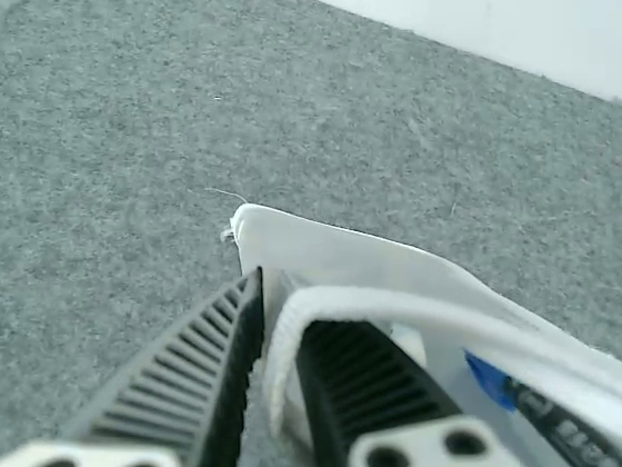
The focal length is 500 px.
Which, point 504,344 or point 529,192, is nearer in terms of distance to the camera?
point 504,344

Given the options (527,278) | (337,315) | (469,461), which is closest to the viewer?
(469,461)

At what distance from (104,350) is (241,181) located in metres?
0.119

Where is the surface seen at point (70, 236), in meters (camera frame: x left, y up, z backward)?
(0.128, -0.001, -0.270)

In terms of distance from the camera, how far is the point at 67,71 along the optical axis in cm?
32.4

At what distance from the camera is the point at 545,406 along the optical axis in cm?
12.9

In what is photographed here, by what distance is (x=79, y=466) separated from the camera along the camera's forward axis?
2.78 inches

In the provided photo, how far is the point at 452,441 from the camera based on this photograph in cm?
7.7

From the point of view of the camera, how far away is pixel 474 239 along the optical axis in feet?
1.008

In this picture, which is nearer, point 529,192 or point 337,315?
point 337,315

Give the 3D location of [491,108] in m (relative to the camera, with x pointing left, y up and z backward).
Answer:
(-0.134, 0.092, -0.368)

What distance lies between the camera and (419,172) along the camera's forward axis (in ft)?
1.070

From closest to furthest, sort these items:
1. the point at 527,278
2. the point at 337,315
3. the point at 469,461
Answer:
1. the point at 469,461
2. the point at 337,315
3. the point at 527,278

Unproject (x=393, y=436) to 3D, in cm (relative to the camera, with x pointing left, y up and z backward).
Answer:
(-1.3, -3.1, -7.7)

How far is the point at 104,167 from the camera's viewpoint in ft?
0.965

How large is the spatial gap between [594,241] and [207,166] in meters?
0.250

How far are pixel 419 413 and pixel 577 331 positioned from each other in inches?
9.50

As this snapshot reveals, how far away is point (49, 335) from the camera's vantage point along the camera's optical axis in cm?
24.5

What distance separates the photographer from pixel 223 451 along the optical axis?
0.092 m

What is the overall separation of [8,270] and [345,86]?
0.780 ft

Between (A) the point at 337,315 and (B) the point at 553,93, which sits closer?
(A) the point at 337,315

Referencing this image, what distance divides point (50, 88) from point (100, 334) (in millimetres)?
165

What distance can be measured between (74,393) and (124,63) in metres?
0.211
